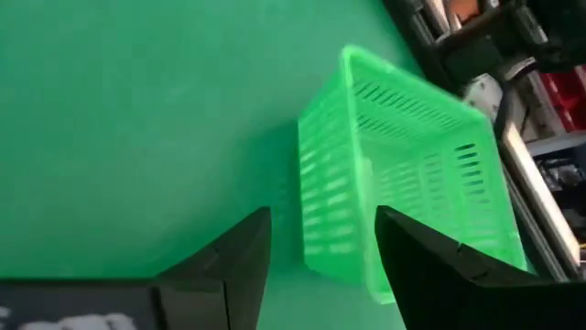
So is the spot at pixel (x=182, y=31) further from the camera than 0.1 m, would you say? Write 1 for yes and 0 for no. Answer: 1
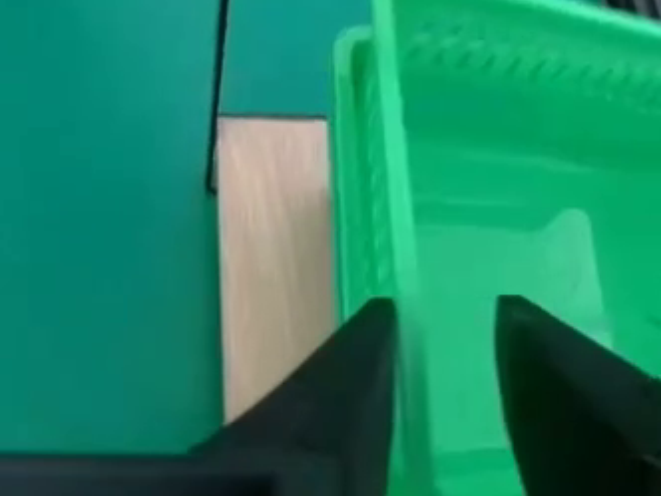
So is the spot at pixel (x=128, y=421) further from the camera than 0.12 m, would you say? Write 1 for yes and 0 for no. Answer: 1
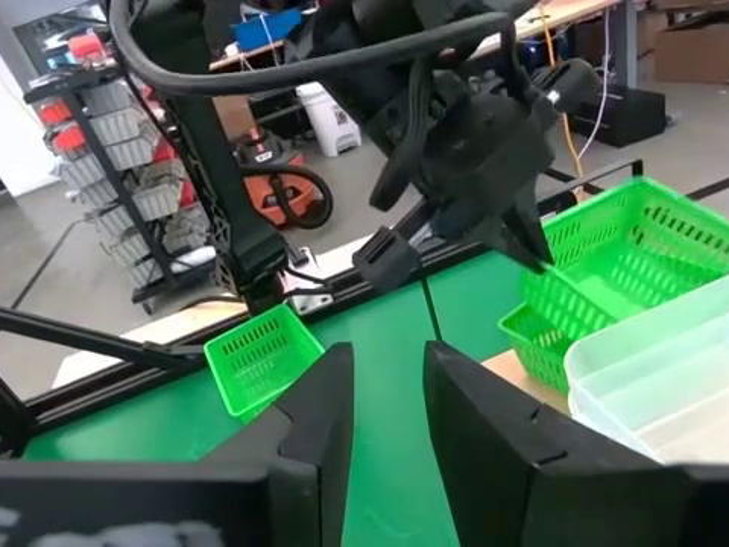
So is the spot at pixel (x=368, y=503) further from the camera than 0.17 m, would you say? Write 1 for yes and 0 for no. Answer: 1
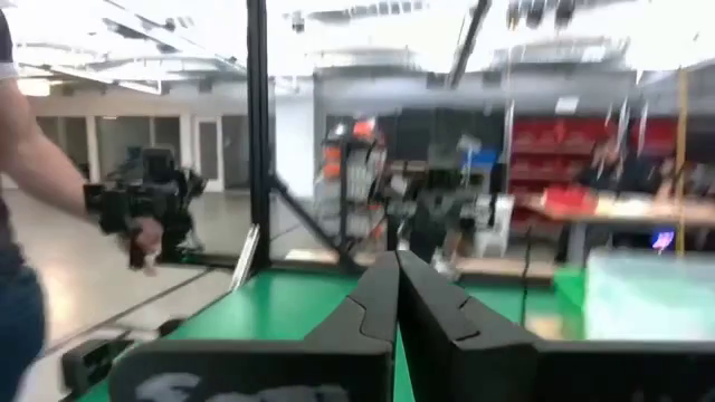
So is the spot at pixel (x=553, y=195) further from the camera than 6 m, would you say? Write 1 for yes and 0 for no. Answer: 0
